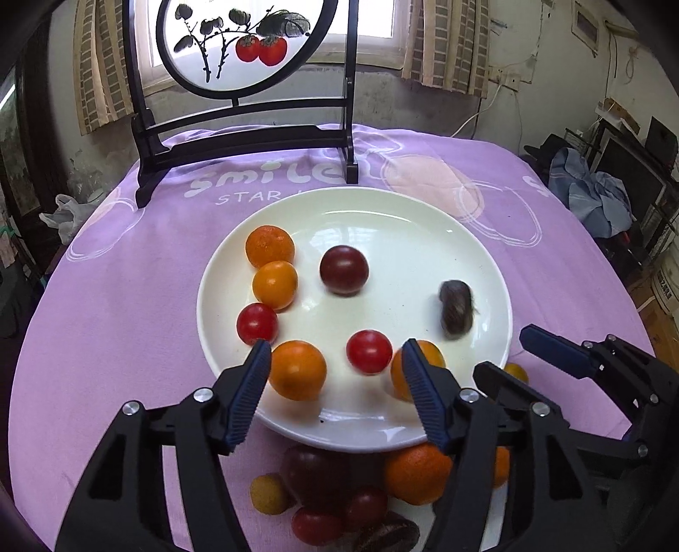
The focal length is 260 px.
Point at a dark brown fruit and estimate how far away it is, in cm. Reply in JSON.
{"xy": [345, 271], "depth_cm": 19.5}
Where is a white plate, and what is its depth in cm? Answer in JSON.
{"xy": [413, 248], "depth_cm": 25.5}
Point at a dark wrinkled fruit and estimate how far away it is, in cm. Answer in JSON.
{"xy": [453, 294], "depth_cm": 17.7}
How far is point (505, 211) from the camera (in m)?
0.32
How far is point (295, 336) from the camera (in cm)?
19.4
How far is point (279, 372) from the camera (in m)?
0.14
